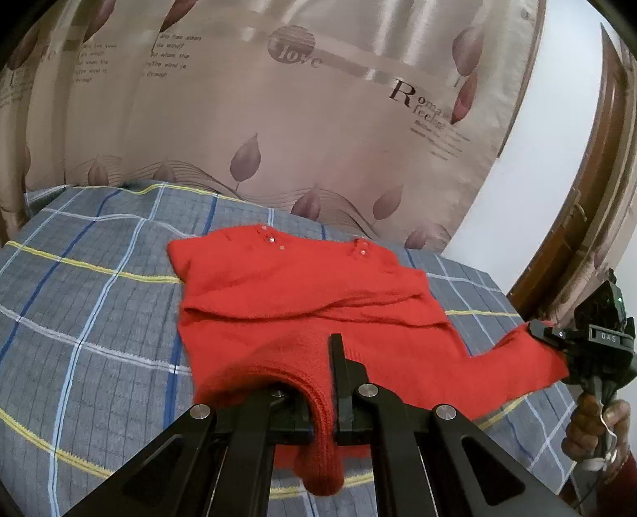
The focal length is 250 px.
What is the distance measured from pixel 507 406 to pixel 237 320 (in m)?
0.419

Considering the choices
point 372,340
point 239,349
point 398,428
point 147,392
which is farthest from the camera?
point 372,340

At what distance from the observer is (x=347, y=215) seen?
51.0 centimetres

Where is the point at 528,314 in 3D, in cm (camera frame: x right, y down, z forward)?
(105.5, 26.7, 91.9)

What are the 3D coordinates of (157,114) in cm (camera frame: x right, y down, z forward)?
(-26.9, -24.7, 31.0)

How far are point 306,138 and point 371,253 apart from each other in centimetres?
24.2

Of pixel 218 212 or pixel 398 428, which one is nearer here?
pixel 398 428

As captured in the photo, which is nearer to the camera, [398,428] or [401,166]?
[398,428]

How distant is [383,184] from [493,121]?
318mm

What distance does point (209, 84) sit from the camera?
0.307 m

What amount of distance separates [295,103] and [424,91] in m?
0.222

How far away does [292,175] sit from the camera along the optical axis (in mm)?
452

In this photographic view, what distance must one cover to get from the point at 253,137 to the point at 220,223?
0.527 feet

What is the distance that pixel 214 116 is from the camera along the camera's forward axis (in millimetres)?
350

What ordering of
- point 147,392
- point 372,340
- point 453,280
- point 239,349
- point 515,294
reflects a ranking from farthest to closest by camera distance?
point 515,294 → point 453,280 → point 372,340 → point 239,349 → point 147,392

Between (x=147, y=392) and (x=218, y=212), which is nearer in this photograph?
(x=147, y=392)

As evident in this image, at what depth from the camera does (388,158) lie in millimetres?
425

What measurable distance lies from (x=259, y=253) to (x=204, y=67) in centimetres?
31.7

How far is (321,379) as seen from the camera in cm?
8.7

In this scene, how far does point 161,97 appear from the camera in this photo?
291 mm

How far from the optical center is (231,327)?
0.774 ft

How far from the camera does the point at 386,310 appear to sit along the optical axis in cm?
34.5

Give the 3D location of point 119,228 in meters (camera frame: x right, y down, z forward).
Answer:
(-0.296, -0.048, 0.289)
